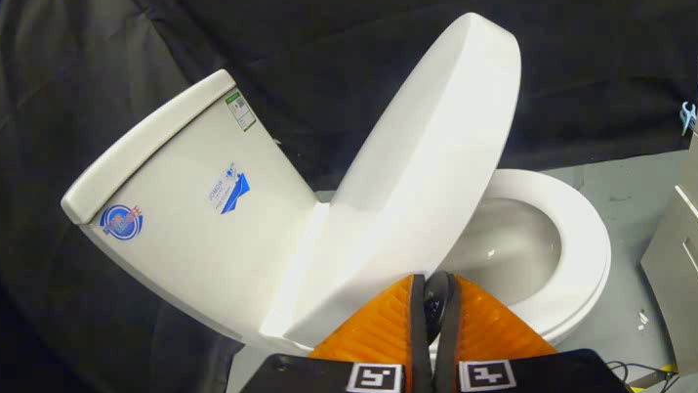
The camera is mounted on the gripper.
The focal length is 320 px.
Estimate, in the real 3D scene, the distance from the spot at column 613, row 100 to the spot at column 231, row 294. In mm, please.
1221

Estimate, in the real 3D scene, the distance from the cistern at column 188, row 215 to the spot at column 173, row 44. In mm, please.
1048

Estimate, in the real 3D scene, the distance from the spot at column 533, row 228 to the spot at column 330, row 99. In mm, please.
868

Estimate, in the real 3D scene, the distance from the spot at column 203, row 306 to the spot at column 658, row 25. In mm, please.
1377

Say the depth of the cistern at column 188, row 215. In mm, please.
407

Say whether the spot at column 330, row 99 sits closer to the lens than the spot at column 533, row 228 does. Answer yes or no.
no

